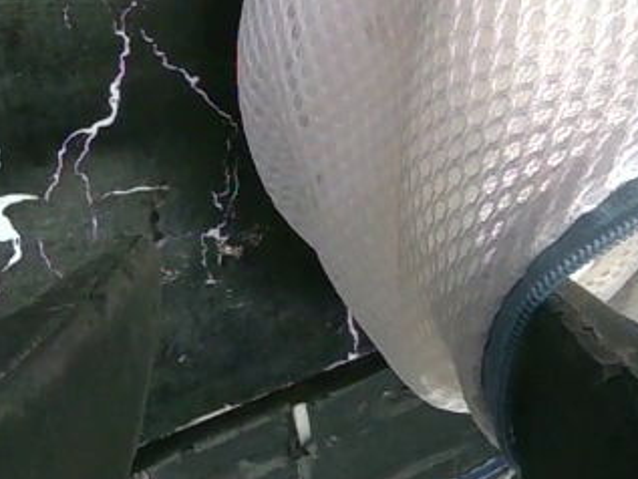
**Question:** Does the spot at pixel <437, 242> sit beyond the 30 cm mark from the camera?
**Answer:** no

**Question:** Quick one: the spot at pixel <55, 210> nearer the lens than the spot at pixel <310, 204>?
**Answer:** no

**Question:** What's the depth of the spot at pixel <492, 266> in this frame?
**Answer:** 12.3 cm

**Question:** Does the spot at pixel <87, 242> lie farther from the camera than the spot at pixel <288, 363>?
**Answer:** no

**Question:** Estimate how far the spot at pixel <310, 204> lies from the spot at pixel <55, 210> in the physical scene.
**Answer:** 6.8 cm

**Question:** Depth of the spot at pixel <17, 286> from the viewer?
**Answer:** 20.5 cm

**Question:** Estimate how far the spot at pixel <492, 266> lies from the spot at pixel <17, 286> in the physical scene.
**Answer:** 12.5 cm

**Question:** Distance from the spot at pixel <437, 242> to the spot at pixel <87, 242>?
**Answer:** 10.8 cm

